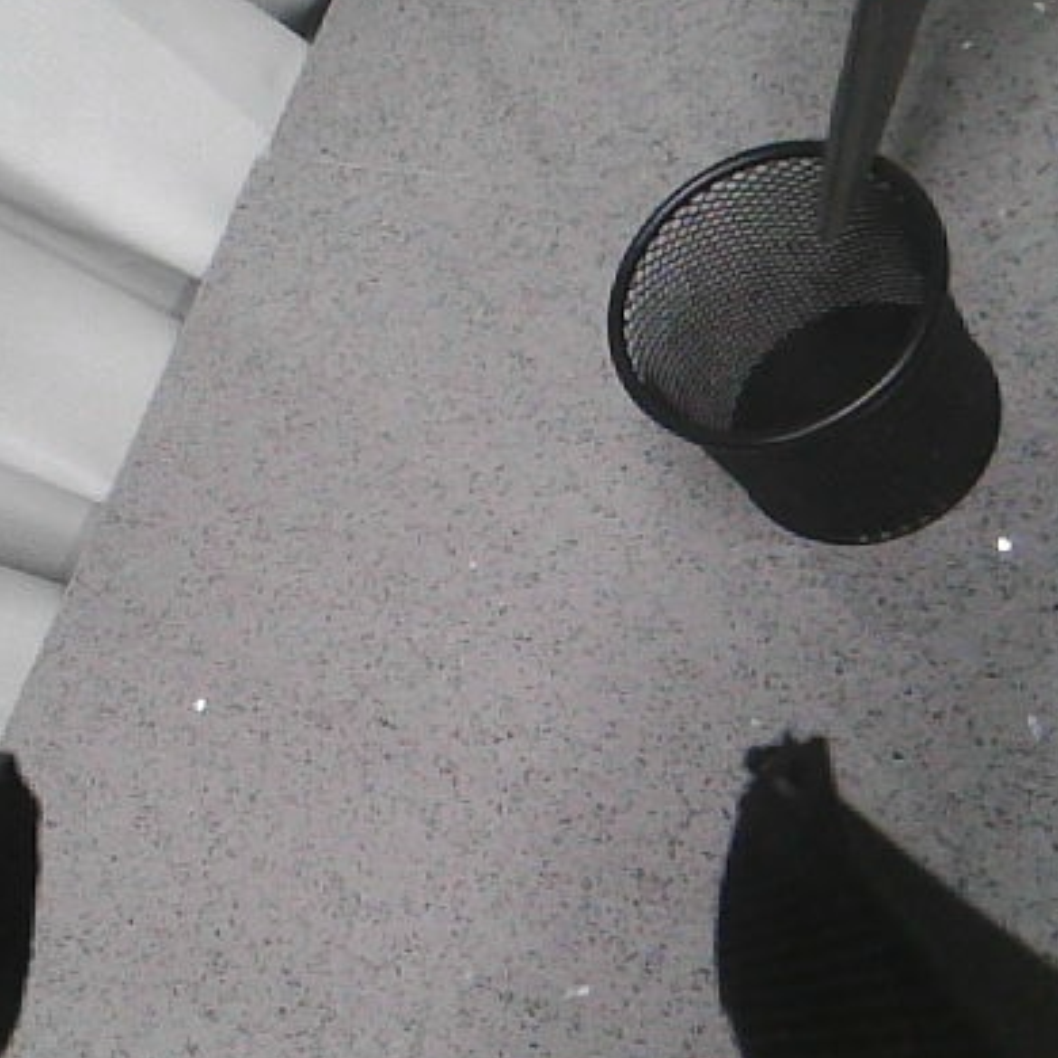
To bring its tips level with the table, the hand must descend thirty centimetres.
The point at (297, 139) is zero centimetres above the table.
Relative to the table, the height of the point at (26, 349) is seven centimetres.
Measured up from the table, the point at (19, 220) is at eight centimetres.
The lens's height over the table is forty-one centimetres.
